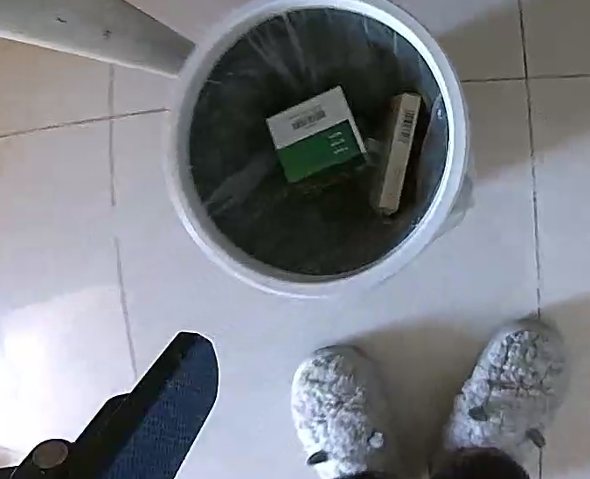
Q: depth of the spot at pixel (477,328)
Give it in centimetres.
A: Somewhere near 63.4 cm.
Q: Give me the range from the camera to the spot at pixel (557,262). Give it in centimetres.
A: Roughly 59.7 cm.
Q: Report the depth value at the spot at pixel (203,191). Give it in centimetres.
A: Depth: 44.3 cm.
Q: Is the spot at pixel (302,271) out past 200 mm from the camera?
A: Yes.
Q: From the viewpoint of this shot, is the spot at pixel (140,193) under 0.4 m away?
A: No.
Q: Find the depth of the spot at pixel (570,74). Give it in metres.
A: Roughly 0.564 m from the viewpoint.
